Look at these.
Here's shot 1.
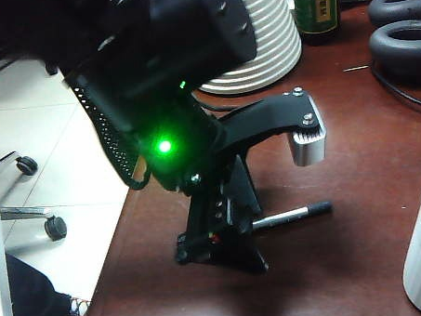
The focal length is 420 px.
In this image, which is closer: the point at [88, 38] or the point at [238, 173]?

the point at [88, 38]

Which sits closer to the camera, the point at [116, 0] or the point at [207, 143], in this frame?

the point at [116, 0]

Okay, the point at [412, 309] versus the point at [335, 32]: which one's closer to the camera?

the point at [412, 309]

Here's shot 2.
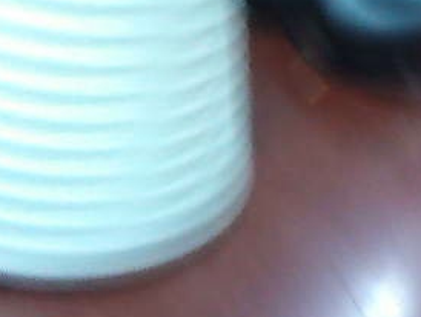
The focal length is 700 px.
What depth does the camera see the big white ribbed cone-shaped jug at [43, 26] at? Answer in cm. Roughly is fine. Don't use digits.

twenty-three centimetres

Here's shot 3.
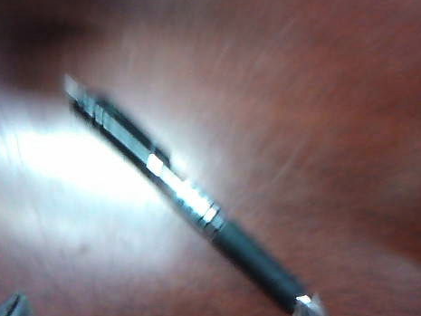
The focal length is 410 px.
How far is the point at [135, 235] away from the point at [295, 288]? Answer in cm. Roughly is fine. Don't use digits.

seven centimetres

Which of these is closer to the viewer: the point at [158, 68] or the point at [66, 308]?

the point at [66, 308]

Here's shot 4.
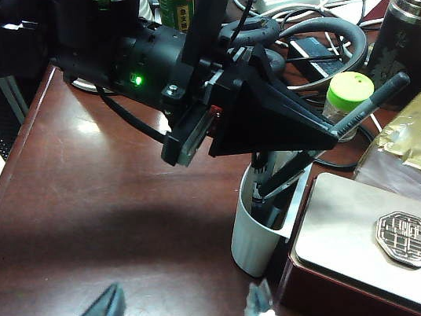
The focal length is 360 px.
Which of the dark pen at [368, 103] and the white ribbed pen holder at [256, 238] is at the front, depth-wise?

the dark pen

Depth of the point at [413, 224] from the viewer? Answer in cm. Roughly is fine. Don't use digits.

twenty-eight centimetres

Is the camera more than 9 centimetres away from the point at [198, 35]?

yes

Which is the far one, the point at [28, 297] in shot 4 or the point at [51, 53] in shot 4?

the point at [28, 297] in shot 4

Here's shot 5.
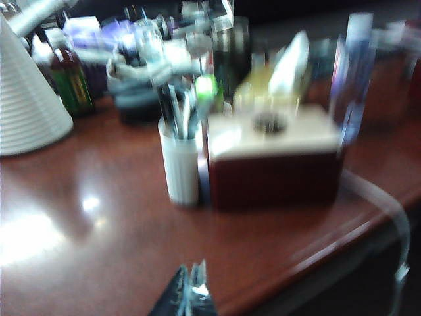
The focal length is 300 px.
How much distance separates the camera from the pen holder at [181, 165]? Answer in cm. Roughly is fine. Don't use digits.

thirty-five centimetres

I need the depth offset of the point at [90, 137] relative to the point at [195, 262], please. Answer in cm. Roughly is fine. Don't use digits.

twenty-six centimetres

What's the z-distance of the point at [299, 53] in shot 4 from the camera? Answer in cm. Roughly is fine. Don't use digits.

fifty-seven centimetres

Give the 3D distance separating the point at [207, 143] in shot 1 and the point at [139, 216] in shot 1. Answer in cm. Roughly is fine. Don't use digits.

seventeen centimetres

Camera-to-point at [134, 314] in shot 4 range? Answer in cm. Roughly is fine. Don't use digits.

thirty-three centimetres

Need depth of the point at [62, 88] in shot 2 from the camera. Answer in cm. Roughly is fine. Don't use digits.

twenty-four centimetres

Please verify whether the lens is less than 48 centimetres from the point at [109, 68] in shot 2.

yes

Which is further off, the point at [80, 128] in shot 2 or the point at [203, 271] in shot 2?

the point at [203, 271] in shot 2

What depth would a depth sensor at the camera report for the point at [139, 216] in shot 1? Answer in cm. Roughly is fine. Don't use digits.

forty-five centimetres

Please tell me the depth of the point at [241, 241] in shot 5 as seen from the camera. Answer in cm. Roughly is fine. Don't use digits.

thirty-four centimetres

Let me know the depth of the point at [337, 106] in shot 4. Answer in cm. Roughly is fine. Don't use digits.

forty-three centimetres

